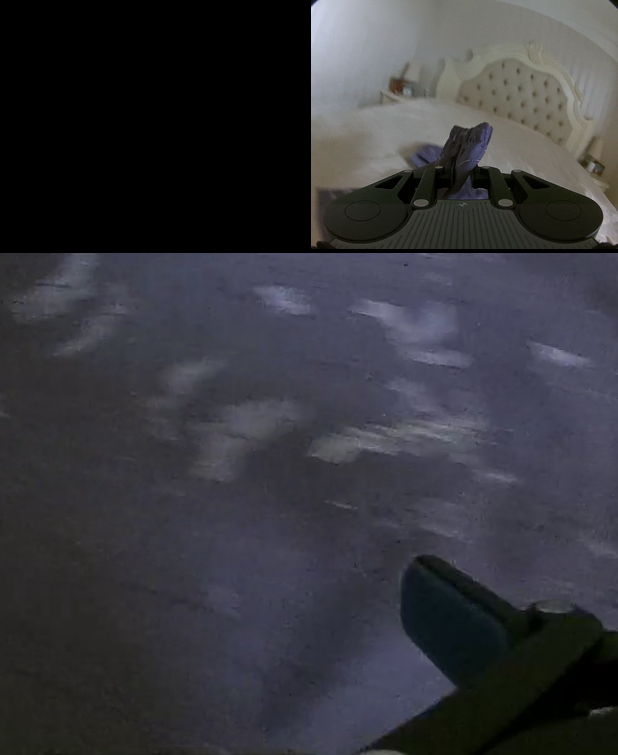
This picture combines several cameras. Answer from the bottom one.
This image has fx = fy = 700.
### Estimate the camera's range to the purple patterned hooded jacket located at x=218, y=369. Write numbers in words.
Nine inches

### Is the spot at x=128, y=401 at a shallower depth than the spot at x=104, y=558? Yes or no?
No

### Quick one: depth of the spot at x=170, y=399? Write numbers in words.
Nine inches

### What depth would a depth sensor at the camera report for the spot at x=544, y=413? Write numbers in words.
Eight inches

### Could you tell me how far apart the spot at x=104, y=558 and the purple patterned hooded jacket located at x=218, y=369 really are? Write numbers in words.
Three inches

